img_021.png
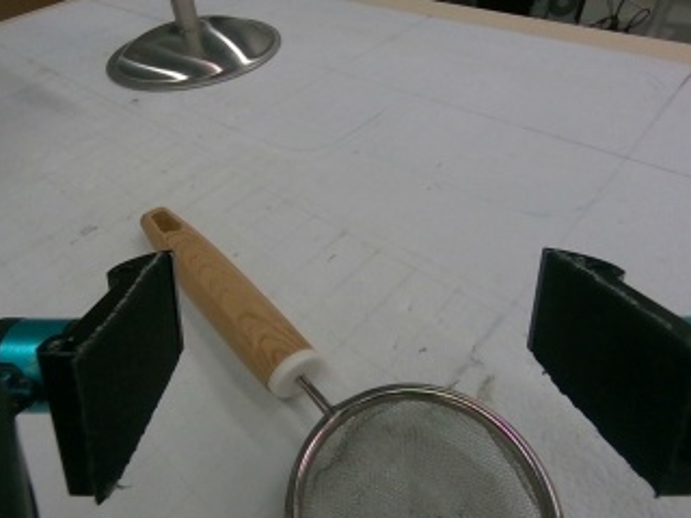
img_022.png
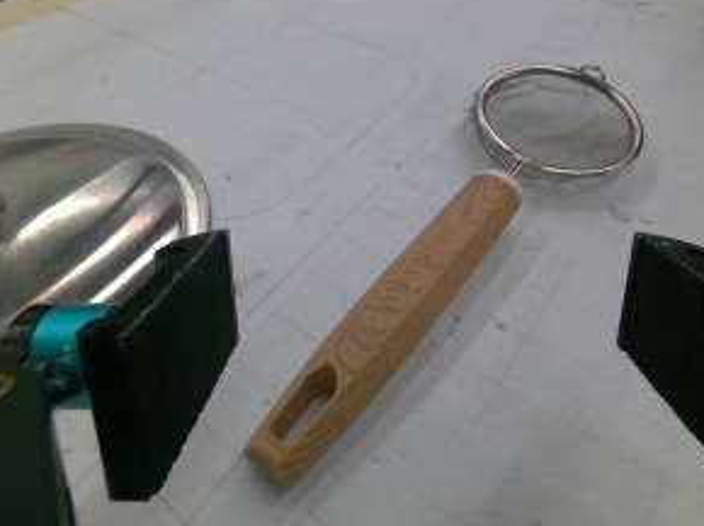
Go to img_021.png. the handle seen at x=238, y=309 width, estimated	2 centimetres
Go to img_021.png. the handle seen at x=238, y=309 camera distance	17 centimetres
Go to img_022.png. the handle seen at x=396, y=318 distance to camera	15 centimetres
